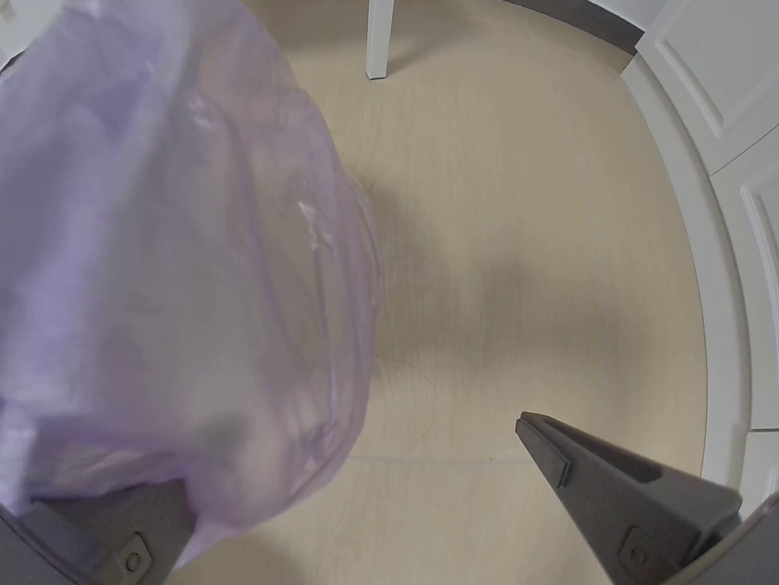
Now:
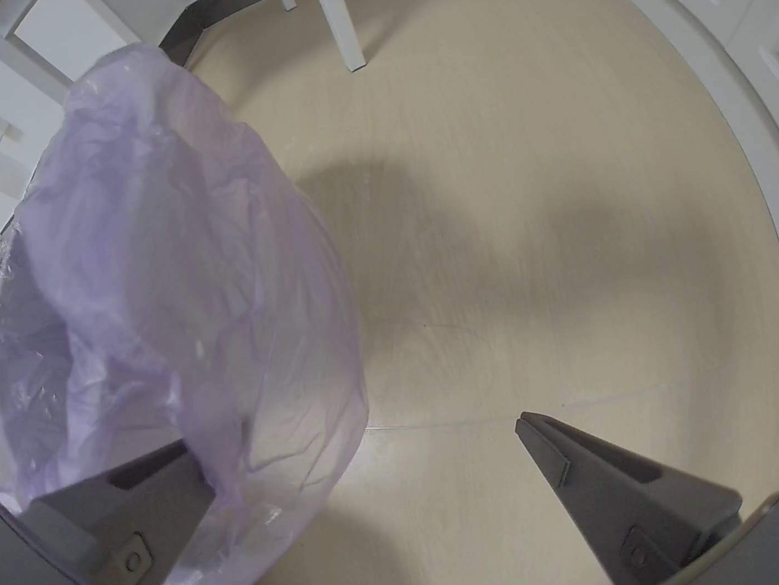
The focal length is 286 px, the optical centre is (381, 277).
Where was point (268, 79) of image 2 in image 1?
[282, 54]
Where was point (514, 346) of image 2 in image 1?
[458, 394]
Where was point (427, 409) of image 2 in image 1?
[361, 440]
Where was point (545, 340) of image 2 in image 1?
[487, 394]
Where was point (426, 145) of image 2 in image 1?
[421, 177]
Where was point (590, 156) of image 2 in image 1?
[565, 236]
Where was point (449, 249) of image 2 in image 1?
[418, 287]
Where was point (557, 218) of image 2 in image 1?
[523, 285]
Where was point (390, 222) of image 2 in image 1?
[366, 242]
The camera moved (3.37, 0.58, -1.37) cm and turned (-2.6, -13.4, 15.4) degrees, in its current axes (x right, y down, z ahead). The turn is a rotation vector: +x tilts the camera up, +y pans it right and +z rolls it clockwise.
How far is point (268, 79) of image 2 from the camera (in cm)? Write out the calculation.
In image 1: (282, 54)
Lens distortion: too large to triangulate
Depth ≈ 43.4 cm
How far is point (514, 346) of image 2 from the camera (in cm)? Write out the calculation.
In image 1: (458, 394)
Lens distortion: too large to triangulate
Depth ≈ 25.2 cm
